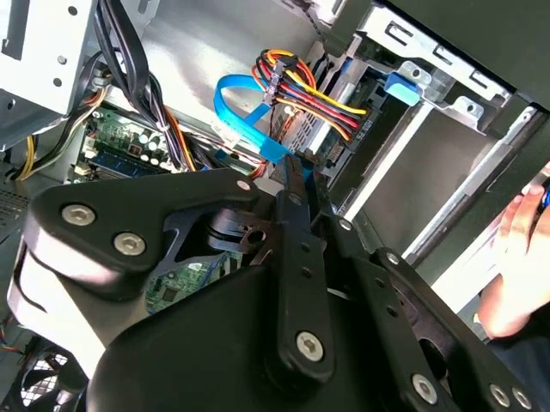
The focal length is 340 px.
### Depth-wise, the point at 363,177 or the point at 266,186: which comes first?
point at 266,186

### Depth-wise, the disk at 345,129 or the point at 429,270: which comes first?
disk at 345,129

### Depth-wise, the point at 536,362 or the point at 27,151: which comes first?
point at 27,151

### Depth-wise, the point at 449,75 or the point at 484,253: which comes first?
point at 449,75

